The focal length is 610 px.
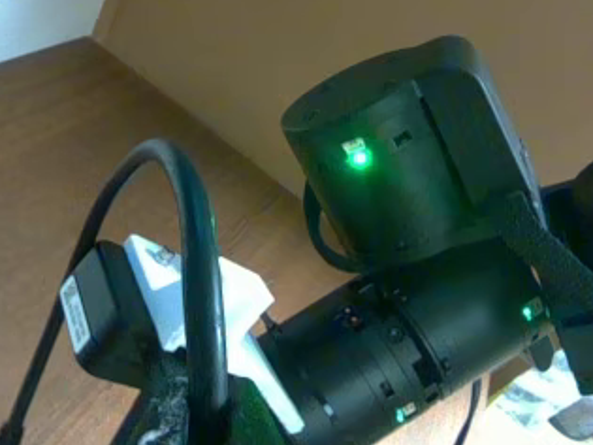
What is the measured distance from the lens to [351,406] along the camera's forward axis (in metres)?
0.228

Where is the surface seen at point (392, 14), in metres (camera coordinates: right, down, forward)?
(0.125, -0.277, 0.821)

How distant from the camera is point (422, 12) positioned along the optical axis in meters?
0.808

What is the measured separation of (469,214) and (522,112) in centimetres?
65.8

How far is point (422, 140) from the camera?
0.676ft

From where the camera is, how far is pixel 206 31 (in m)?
0.916

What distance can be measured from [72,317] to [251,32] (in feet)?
2.540

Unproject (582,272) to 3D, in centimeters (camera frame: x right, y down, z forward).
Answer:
(9.0, 1.6, 20.7)

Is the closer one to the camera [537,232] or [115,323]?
[115,323]

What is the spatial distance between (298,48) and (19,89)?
0.396 metres

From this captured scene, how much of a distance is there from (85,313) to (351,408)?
0.340ft

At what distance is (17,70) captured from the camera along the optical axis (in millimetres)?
815

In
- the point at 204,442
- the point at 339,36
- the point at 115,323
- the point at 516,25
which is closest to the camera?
the point at 204,442

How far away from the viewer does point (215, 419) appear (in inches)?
3.22

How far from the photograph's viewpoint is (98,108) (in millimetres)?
853

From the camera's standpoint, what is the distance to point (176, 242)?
2.470 ft

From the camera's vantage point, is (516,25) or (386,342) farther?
(516,25)

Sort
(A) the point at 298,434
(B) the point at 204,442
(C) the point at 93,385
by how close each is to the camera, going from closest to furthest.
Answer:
(B) the point at 204,442
(A) the point at 298,434
(C) the point at 93,385

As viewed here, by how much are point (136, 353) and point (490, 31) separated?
2.433 feet

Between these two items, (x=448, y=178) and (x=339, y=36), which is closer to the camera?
(x=448, y=178)

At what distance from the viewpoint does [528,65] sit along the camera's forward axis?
2.607ft

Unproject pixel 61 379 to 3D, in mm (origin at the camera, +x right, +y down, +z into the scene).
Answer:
(-218, 146, 548)

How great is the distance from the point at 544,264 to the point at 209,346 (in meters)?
0.153
